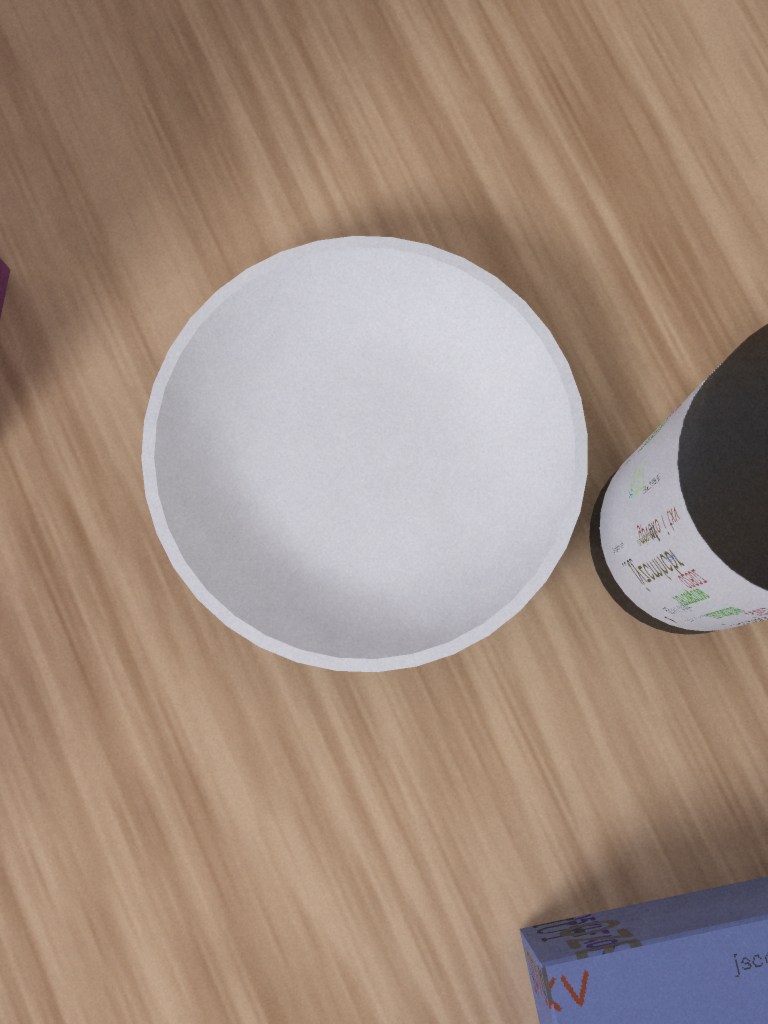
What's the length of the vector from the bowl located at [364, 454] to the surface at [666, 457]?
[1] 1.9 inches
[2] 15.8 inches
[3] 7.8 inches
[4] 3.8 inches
4
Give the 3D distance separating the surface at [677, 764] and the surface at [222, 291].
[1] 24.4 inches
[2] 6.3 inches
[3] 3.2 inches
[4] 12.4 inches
2
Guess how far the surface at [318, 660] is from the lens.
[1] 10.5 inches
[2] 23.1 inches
1
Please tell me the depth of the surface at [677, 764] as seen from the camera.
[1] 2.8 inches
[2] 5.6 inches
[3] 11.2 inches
3
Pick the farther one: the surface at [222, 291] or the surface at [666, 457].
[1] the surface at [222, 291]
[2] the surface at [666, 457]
1
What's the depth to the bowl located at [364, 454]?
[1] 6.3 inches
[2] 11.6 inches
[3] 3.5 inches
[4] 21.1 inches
2
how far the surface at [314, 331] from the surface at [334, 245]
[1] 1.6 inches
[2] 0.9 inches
2
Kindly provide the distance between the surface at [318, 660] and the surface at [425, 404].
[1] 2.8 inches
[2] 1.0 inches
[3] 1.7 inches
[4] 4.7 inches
1
